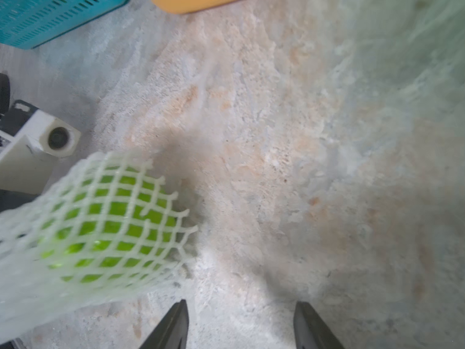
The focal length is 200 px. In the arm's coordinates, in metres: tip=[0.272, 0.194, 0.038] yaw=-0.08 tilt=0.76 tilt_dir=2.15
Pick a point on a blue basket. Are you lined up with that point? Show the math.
Blue basket: at (20, 23)
Spot straight below the gripper: (267, 291)
Offset right in the picture ≈ -0.289 m
Offset up in the picture ≈ 0.256 m
Picture right, in the arm's axes = (cos(yaw), sin(yaw)) = (cos(-0.08), sin(-0.08)) = (0.997, -0.080)
Picture up, in the arm's axes = (-sin(yaw), cos(yaw)) = (0.080, 0.997)
Move = offset right * picture right + offset up * picture up = -0.289 * (0.997, -0.080) + 0.256 * (0.080, 0.997) = (-0.268, 0.278) m
Target = tip + move = (0.272, 0.194) + (-0.268, 0.278) = (0.004, 0.472) m
Length of the move = sqrt((-0.268)^2 + 0.278^2) = 0.386 m
Lined up (within 0.02 m)? 0.386 >= 0.02, so no
